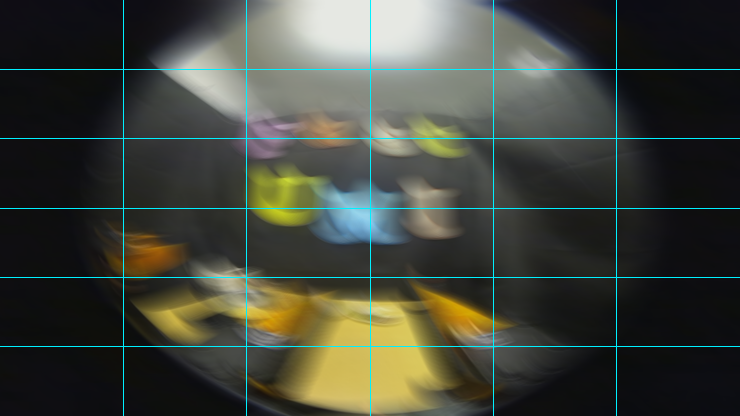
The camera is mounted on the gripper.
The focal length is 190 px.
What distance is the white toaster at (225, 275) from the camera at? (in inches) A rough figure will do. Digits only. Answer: 22
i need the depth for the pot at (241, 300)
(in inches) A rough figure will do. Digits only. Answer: 20
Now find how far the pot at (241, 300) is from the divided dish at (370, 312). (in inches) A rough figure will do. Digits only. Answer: 21
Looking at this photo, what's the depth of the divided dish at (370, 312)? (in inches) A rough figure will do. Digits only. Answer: 27
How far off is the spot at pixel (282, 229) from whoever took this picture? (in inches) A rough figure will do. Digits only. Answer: 37
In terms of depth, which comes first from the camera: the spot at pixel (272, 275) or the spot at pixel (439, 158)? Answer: spot at pixel (272, 275)
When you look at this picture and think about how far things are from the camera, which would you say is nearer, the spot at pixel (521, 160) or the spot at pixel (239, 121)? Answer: spot at pixel (521, 160)
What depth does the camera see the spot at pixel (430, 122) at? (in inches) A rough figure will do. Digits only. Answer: 43
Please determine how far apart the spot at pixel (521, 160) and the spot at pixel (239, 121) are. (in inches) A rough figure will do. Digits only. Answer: 77
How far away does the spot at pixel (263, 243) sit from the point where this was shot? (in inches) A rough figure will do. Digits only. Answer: 36
